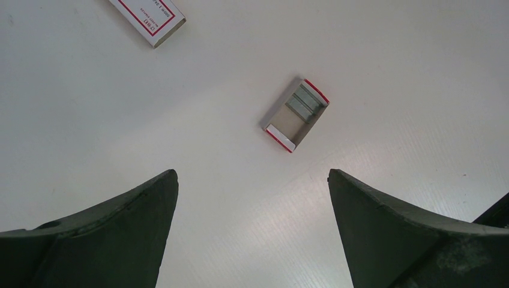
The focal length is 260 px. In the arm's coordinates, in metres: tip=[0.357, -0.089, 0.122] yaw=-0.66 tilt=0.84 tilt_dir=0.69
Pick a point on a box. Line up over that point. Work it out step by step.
Box: at (154, 16)
Where the gripper would land: (227, 155)
Error right in the image ~ -0.064 m
Error up in the image ~ 0.123 m
Image right, in the arm's axes = (cos(yaw), sin(yaw)) = (cos(-0.66), sin(-0.66)) = (0.790, -0.613)
Image up, in the arm's axes = (-sin(yaw), cos(yaw)) = (0.613, 0.790)
Move = error right * image right + error up * image up = -0.064 * (0.790, -0.613) + 0.123 * (0.613, 0.790) = (0.025, 0.136) m
New position = tip + move = (0.357, -0.089) + (0.025, 0.136) = (0.382, 0.047) m
Length of the move = sqrt(0.025**2 + 0.136**2) = 0.138 m
Already lined up (within 0.02 m)? 0.138 >= 0.02, so no
